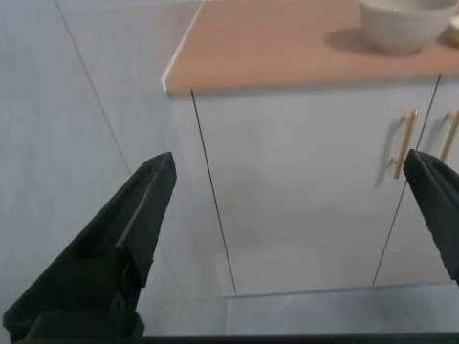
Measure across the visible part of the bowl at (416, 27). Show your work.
Real size: about 12.2 cm
Edges: (361, 27), (447, 27)
Size in the image = 447 - 361 = 86 px
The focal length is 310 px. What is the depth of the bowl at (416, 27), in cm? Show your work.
Distance from the camera = focal length * real size / size in the image = 310 * 12.2 / 86 = 44.0 cm
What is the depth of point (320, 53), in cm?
51.1
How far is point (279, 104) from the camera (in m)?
0.49
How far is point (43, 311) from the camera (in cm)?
6.2
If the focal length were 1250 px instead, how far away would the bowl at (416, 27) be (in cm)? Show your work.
Distance from the camera = focal length * real size / size in the image = 1250 * 12.2 / 86 = 177.3 cm
